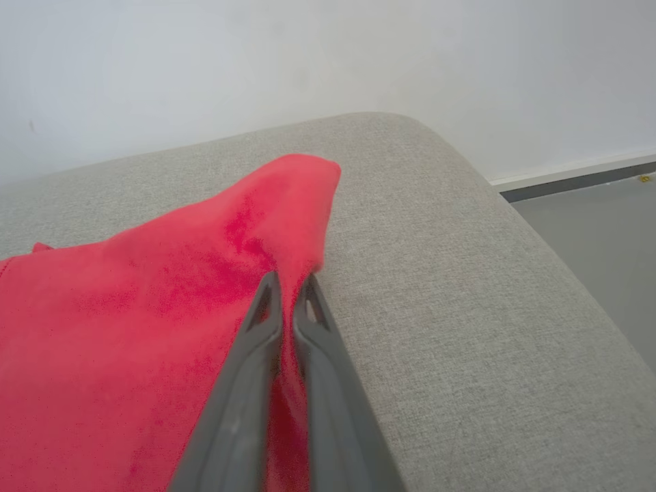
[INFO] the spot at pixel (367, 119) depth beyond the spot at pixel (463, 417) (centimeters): 21.5
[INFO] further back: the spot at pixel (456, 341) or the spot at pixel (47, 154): spot at pixel (47, 154)
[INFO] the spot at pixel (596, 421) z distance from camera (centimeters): 15.1
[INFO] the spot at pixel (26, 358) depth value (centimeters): 14.9
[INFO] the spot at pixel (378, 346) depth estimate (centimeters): 17.7
